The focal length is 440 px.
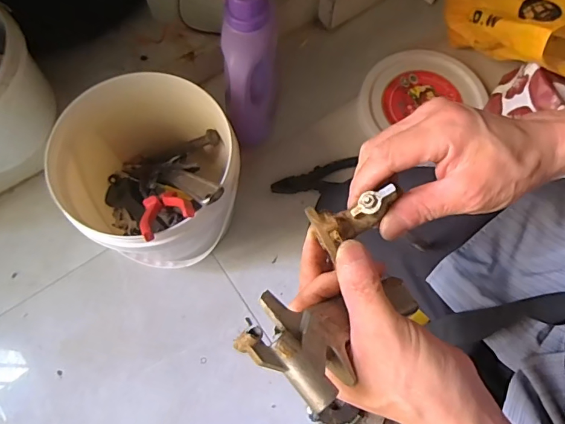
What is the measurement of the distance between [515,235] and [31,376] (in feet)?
2.230

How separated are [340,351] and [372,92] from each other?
628mm

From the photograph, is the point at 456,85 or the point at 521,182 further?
the point at 456,85

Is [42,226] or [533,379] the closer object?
[533,379]

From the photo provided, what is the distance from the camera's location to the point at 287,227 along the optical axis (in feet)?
2.357

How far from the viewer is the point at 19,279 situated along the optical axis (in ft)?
2.265

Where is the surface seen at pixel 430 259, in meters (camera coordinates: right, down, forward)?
(0.162, 0.052, 0.476)

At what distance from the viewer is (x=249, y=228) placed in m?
0.714

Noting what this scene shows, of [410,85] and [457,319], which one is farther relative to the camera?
[410,85]

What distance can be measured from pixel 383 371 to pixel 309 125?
0.591 meters

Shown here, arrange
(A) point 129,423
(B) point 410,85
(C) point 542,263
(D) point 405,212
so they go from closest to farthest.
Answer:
(D) point 405,212 → (C) point 542,263 → (A) point 129,423 → (B) point 410,85

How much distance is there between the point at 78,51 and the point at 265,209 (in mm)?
413

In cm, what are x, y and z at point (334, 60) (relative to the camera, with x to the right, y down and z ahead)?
(10.0, -29.3, 84.1)

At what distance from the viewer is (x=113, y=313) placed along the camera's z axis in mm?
681

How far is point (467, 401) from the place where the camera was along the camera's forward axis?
9.86 inches

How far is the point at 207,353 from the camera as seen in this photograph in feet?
2.190

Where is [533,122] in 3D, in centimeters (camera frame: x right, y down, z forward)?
(16.9, -6.0, 29.2)

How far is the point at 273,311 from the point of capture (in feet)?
0.847

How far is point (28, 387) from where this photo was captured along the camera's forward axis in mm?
643

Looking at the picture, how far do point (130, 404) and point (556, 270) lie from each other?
1.890 feet

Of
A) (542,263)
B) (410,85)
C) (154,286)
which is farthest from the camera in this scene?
(410,85)

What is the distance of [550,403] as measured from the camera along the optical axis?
1.102 feet

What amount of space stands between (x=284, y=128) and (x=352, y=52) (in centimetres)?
23.5
